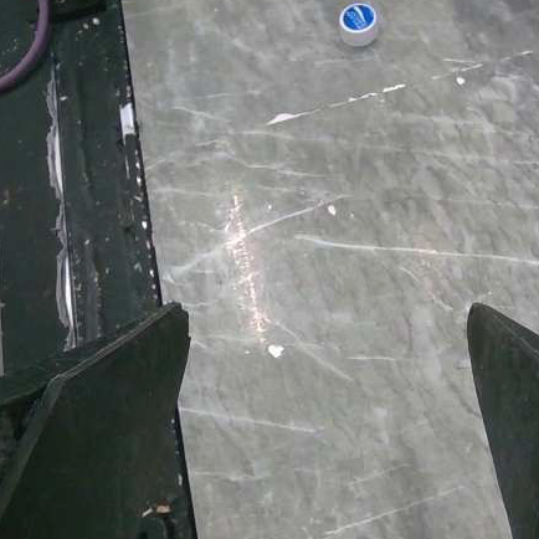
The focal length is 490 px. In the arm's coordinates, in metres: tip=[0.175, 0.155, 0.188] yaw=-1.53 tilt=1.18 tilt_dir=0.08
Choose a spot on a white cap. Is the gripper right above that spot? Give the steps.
White cap: at (357, 18)
Spot straight below the gripper: (361, 368)
Offset right in the picture ≈ -0.001 m
Offset up in the picture ≈ 0.266 m
Picture right, in the arm's axes = (cos(yaw), sin(yaw)) = (cos(-1.53), sin(-1.53)) = (0.041, -0.999)
Picture up, in the arm's axes = (-sin(yaw), cos(yaw)) = (0.999, 0.041)
Move = offset right * picture right + offset up * picture up = -0.001 * (0.041, -0.999) + 0.266 * (0.999, 0.041) = (0.266, 0.012) m
Goal = tip + move = (0.175, 0.155) + (0.266, 0.012) = (0.441, 0.167) m
Distance to move = sqrt(0.266^2 + 0.012^2) = 0.266 m
Lined up (within 0.02 m)? 0.266 >= 0.02, so no
